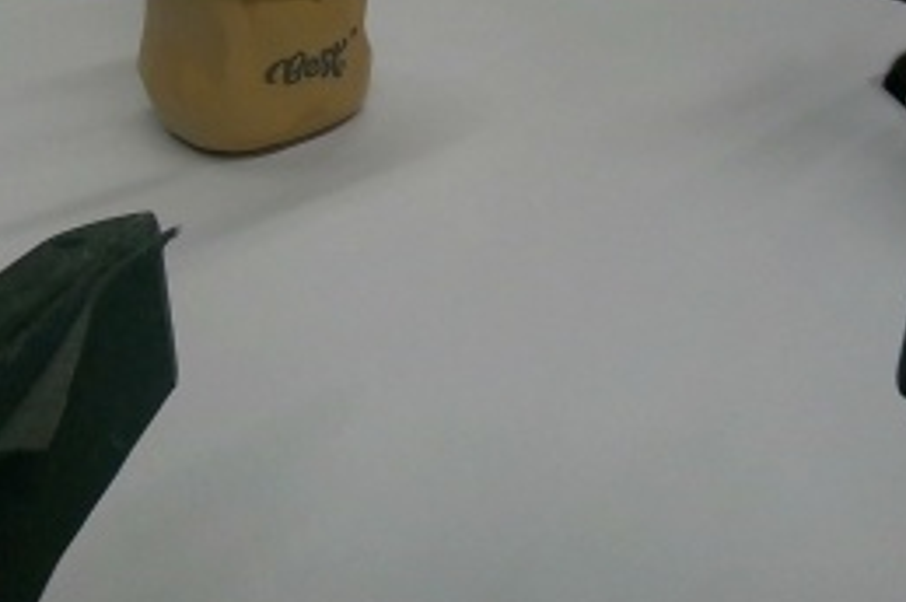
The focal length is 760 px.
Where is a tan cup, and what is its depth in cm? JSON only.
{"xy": [253, 47], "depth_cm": 24.5}
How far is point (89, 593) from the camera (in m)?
0.145
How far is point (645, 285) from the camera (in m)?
0.237
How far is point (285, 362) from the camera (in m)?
0.197
